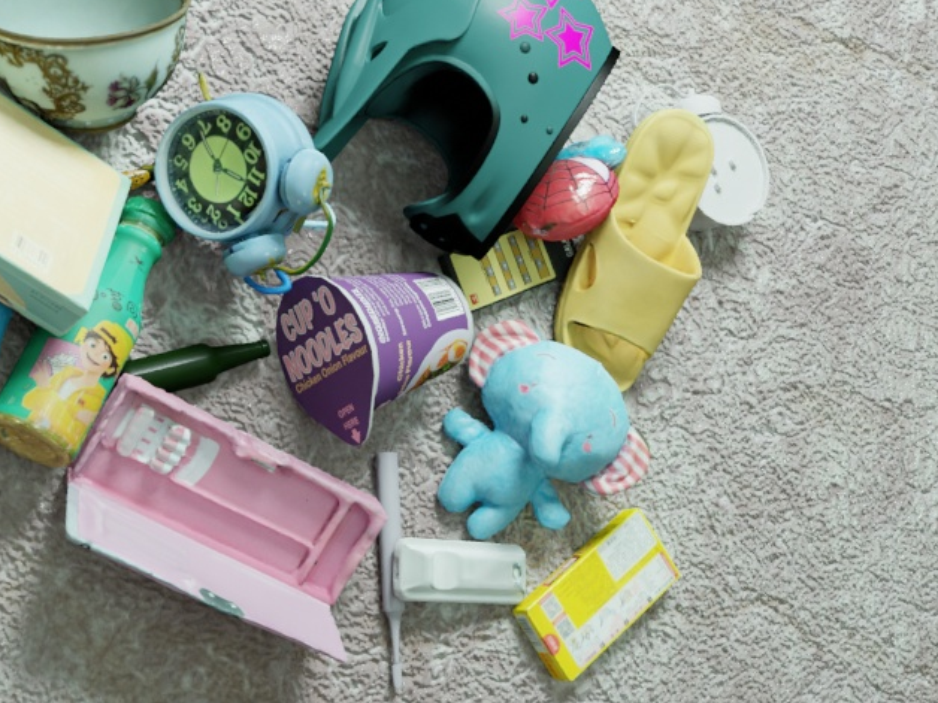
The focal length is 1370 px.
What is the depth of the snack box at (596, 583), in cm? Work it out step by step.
Edges: (535, 651), (660, 539)
Physical size parallel to the image plane ≈ 14.5 cm
Apparent size = √((660 − 535)² + (651 − 539)²) = 168 px
Distance from the camera = focal length × physical size ÷ apparent size = 1370 × 14.5 ÷ 168 = 118.2 cm
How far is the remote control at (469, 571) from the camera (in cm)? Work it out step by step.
Edges: (395, 568), (526, 572)
Physical size parallel to the image plane ≈ 10.7 cm
Apparent size = √((526 − 395)² + (572 − 568)²) = 131 px
Distance from the camera = focal length × physical size ÷ apparent size = 1370 × 10.7 ÷ 131 = 111.9 cm
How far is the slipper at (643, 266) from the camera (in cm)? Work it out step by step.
Edges: (704, 121), (595, 360)
Physical size parallel to the image plane ≈ 23.0 cm
Apparent size = √((704 − 595)² + (360 − 121)²) = 263 px
Distance from the camera = focal length × physical size ÷ apparent size = 1370 × 23.0 ÷ 263 = 119.8 cm
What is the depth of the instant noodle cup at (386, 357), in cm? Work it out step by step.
Edges: (273, 339), (474, 339)
Physical size parallel to the image plane ≈ 15.9 cm
Apparent size = 474 − 273 = 201 px
Distance from the camera = focal length × physical size ÷ apparent size = 1370 × 15.9 ÷ 201 = 108.4 cm
